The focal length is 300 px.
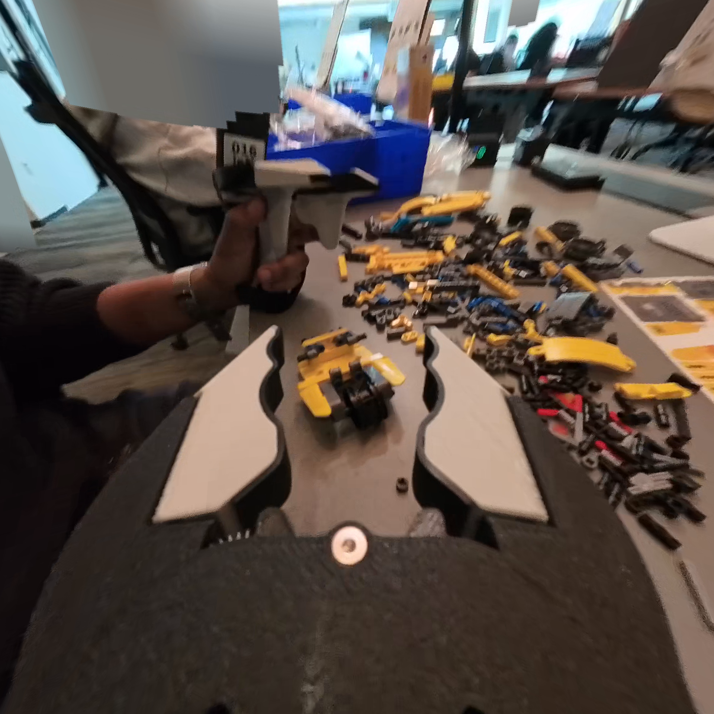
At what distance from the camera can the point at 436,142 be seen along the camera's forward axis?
24.61 inches

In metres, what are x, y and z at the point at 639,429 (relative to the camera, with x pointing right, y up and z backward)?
(0.179, -0.046, -0.190)

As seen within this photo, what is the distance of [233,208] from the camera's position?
243 millimetres

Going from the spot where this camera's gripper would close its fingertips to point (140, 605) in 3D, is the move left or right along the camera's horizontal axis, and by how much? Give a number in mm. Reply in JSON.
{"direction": "left", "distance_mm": 34}

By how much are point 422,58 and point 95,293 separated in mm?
882

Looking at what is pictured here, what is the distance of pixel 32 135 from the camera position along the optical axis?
323.4 cm

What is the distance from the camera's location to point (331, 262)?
0.39 m

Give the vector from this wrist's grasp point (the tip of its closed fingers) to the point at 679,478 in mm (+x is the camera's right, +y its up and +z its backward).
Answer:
(174, -80, -9)

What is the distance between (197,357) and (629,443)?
58.25 inches

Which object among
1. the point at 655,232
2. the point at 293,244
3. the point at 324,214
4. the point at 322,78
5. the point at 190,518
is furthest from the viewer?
the point at 322,78

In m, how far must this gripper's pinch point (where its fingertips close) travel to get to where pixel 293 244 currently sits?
0.17

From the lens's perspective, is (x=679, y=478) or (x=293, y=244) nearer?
(x=679, y=478)

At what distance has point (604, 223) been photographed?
0.41 meters

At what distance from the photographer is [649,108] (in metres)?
1.56

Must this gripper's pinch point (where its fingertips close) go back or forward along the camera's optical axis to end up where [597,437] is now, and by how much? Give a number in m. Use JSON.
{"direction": "forward", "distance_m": 0.032}

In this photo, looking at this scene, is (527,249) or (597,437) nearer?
(597,437)

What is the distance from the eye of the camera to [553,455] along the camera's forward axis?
0.240 ft

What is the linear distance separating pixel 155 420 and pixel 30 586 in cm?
18.9

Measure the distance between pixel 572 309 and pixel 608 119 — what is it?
245.7cm

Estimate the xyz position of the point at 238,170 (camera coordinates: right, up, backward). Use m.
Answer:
(-0.086, 0.136, -0.218)

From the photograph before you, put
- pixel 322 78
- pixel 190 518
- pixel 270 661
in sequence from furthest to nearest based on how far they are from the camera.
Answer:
1. pixel 322 78
2. pixel 190 518
3. pixel 270 661

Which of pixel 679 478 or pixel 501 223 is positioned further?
pixel 501 223

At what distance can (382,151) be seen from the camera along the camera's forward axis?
497 millimetres

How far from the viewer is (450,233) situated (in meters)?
0.43

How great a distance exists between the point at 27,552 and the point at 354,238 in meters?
0.44

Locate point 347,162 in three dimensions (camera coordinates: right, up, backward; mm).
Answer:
(-15, 320, -493)

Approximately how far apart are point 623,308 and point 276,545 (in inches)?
13.88
